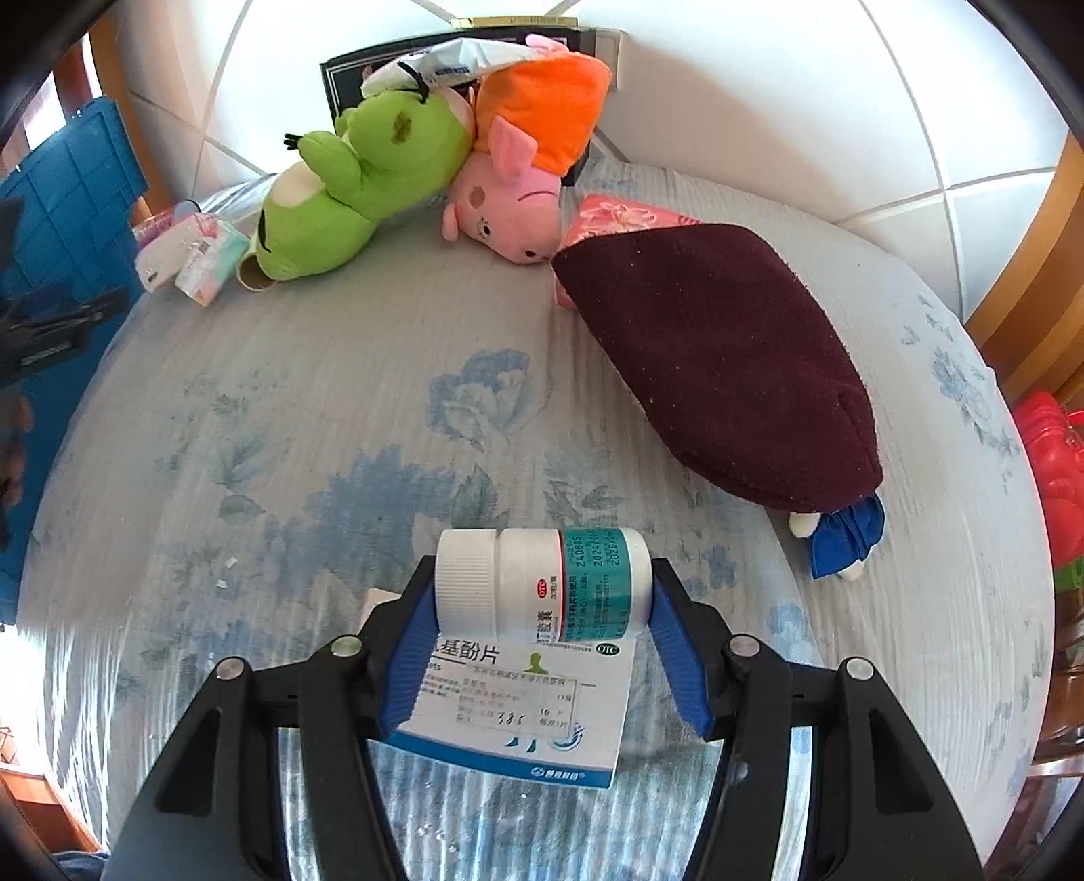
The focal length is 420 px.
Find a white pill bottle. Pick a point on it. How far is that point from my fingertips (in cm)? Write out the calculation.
Where the fingertips would meet: pixel (545, 573), depth ≈ 12.9 cm
White pill bottle: pixel (525, 585), depth ≈ 10.4 cm
Forward = object depth − fingertip depth = 10.4 − 12.9 = -2.5 cm
Right of the fingertips ≈ -0.5 cm
Down from the fingertips ≈ -0.4 cm
Total distance = √(forward² + right² + down²) = √((-2.5)² + (-0.5)² + (-0.4)²) = 2.6 cm
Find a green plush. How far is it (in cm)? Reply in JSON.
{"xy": [400, 148], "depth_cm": 20.7}
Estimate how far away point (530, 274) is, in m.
0.30
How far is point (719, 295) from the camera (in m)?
0.20
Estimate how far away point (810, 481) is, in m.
0.15
